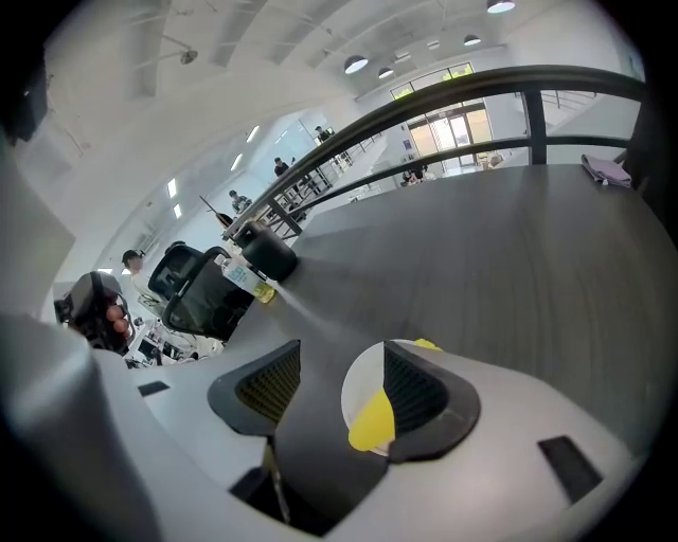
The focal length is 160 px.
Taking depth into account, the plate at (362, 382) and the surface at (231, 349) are 20.9 inches apart.
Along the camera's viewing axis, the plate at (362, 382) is 8.4 inches out.
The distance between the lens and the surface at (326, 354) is 11.5 inches.
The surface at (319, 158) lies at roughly 24.6 inches from the camera.
